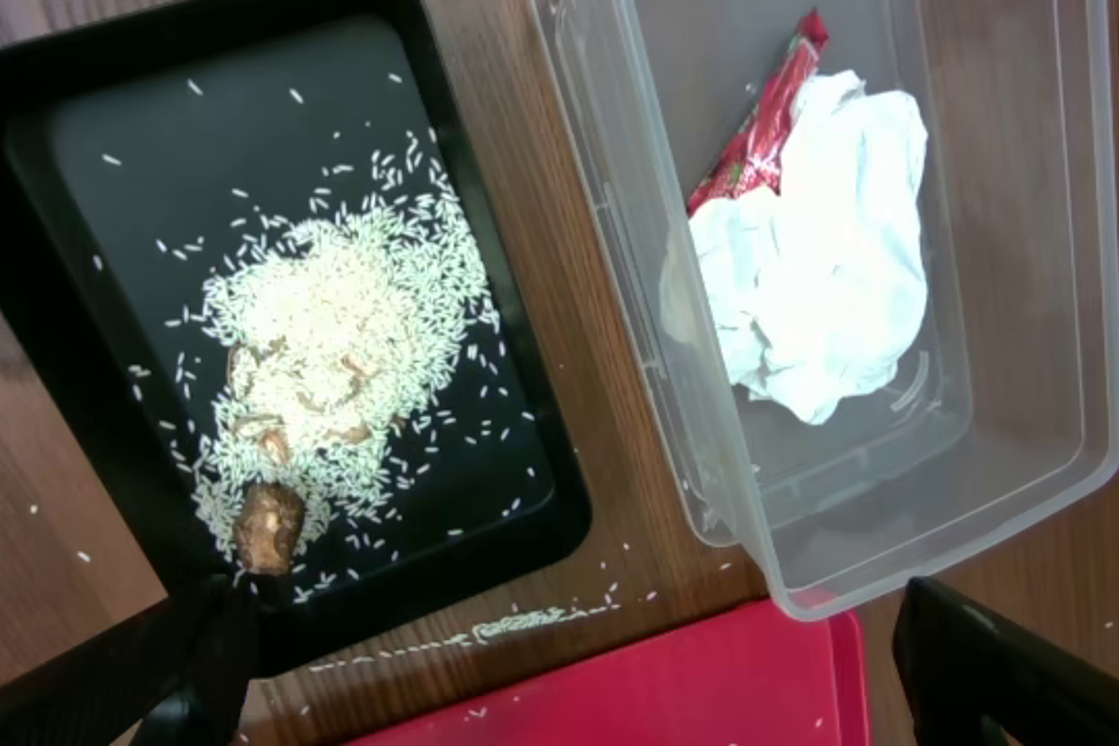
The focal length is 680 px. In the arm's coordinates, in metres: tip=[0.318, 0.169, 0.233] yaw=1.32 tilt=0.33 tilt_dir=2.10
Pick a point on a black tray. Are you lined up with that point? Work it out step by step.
Black tray: at (23, 110)
Where the gripper would land: (453, 335)
Offset right in the picture: about -0.165 m
Offset up in the picture: about 0.096 m
Picture right, in the arm's axes = (cos(yaw), sin(yaw)) = (cos(1.32), sin(1.32)) = (0.248, 0.969)
Picture up, in the arm's axes = (-sin(yaw), cos(yaw)) = (-0.969, 0.248)
Move = offset right * picture right + offset up * picture up = -0.165 * (0.248, 0.969) + 0.096 * (-0.969, 0.248) = (-0.134, -0.136) m
New position = tip + move = (0.318, 0.169) + (-0.134, -0.136) = (0.184, 0.033) m
Length of the move = sqrt((-0.134)^2 + (-0.136)^2) = 0.191 m
Lined up (within 0.02 m)? 0.191 >= 0.02, so no
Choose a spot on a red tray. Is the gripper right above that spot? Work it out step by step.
Red tray: at (747, 680)
Where the gripper would land: (453, 335)
Offset right in the picture: about 0.176 m
Offset up in the picture: about -0.226 m
Picture right, in the arm's axes = (cos(yaw), sin(yaw)) = (cos(1.32), sin(1.32)) = (0.248, 0.969)
Picture up, in the arm's axes = (-sin(yaw), cos(yaw)) = (-0.969, 0.248)
Move = offset right * picture right + offset up * picture up = 0.176 * (0.248, 0.969) + (-0.226) * (-0.969, 0.248) = (0.263, 0.114) m
New position = tip + move = (0.318, 0.169) + (0.263, 0.114) = (0.581, 0.283) m
Length of the move = sqrt(0.263^2 + 0.114^2) = 0.287 m
Lined up (within 0.02 m)? 0.287 >= 0.02, so no
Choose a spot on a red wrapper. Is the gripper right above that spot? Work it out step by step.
Red wrapper: at (747, 168)
Where the gripper would land: (453, 335)
Offset right in the picture: about 0.137 m
Offset up in the picture: about 0.078 m
Picture right, in the arm's axes = (cos(yaw), sin(yaw)) = (cos(1.32), sin(1.32)) = (0.248, 0.969)
Picture up, in the arm's axes = (-sin(yaw), cos(yaw)) = (-0.969, 0.248)
Move = offset right * picture right + offset up * picture up = 0.137 * (0.248, 0.969) + 0.078 * (-0.969, 0.248) = (-0.042, 0.152) m
New position = tip + move = (0.318, 0.169) + (-0.042, 0.152) = (0.276, 0.321) m
Length of the move = sqrt((-0.042)^2 + 0.152^2) = 0.158 m
Lined up (within 0.02 m)? 0.158 >= 0.02, so no
